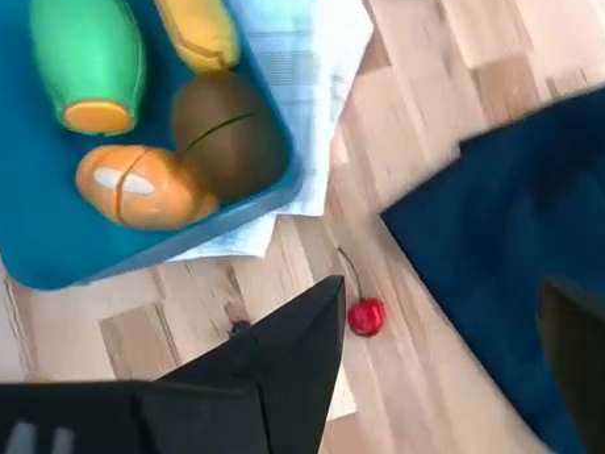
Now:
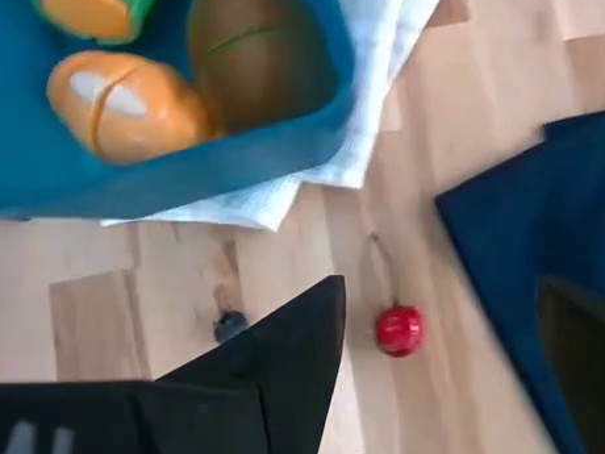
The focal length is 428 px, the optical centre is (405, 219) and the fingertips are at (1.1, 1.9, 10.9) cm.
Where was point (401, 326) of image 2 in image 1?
[367, 313]
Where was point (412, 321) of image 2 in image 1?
[376, 309]
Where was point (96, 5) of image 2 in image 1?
[105, 113]
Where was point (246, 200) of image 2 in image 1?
[237, 237]
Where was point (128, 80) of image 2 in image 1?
[136, 168]
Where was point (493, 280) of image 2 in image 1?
[434, 271]
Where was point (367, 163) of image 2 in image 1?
[325, 195]
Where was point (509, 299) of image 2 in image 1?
[448, 284]
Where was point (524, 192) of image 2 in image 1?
[448, 200]
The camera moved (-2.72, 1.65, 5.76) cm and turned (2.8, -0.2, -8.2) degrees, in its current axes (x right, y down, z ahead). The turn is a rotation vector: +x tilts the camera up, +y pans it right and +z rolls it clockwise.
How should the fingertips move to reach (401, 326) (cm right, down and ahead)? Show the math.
In image 1: (367, 313)
Lens distortion: small
With the camera's turn undone = (367, 313) rotated by (-2.8, 0.2, 8.2) degrees = (353, 329)
Shift in x = 353 - 401 = -48 px
Pixels from centre = 353 - 405 = -52 px
Depth = (focal length * move right - pixels from centre * move ahead) / shift = (428 * (-2.72) - (-52) * 5.76) / (-48) = (-1164.16 - (-299.52)) / (-48) = -864.64 / (-48) = 18.0 cm
Right of the camera = (x - centre x) * depth / focal length = (401 - 405) * 18.0 / 428 = -0.2 cm
Down from the camera = (y - centre y) * depth / focal length = (326 - 219) * 18.0 / 428 = 4.5 cm
Offset = (right, down, depth) - fingertips = (-0.2, 4.5, 18.0) - (1.1, 1.9, 10.9) = (-1.3, 2.6, 7.1) cm
Between the fingers? no
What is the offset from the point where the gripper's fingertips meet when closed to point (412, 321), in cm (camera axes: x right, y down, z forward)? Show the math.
In image 1: (376, 309)
Lens distortion: small
With the camera's turn undone = (376, 309) rotated by (-2.8, 0.2, 8.2) degrees = (363, 326)
Shift in x = 363 - 412 = -49 px
Pixels from centre = 363 - 405 = -42 px
Depth = (focal length * move right - pixels from centre * move ahead) / shift = (428 * (-2.72) - (-42) * 5.76) / (-49) = (-1164.16 - (-241.92)) / (-49) = -922.24 / (-49) = 18.8 cm
Right of the camera = (x - centre x) * depth / focal length = (412 - 405) * 18.8 / 428 = 0.3 cm
Down from the camera = (y - centre y) * depth / focal length = (321 - 219) * 18.8 / 428 = 4.5 cm
Offset = (right, down, depth) - fingertips = (0.3, 4.5, 18.8) - (1.1, 1.9, 10.9) = (-0.8, 2.6, 7.9) cm
Between the fingers? no
